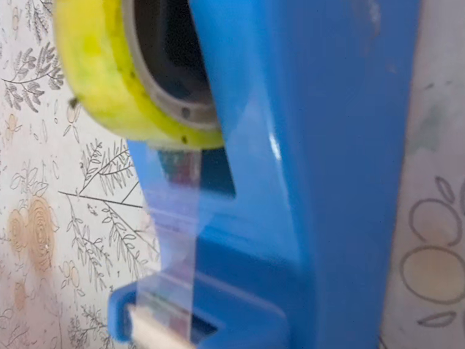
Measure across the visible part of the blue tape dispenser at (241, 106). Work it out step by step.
True size ≈ 6.5 cm
Endpoints: (84, 106), (408, 106)
Size in pixels = 408 - 84 = 324 px
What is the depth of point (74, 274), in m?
0.212
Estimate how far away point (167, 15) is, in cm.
6.8
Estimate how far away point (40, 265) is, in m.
0.246
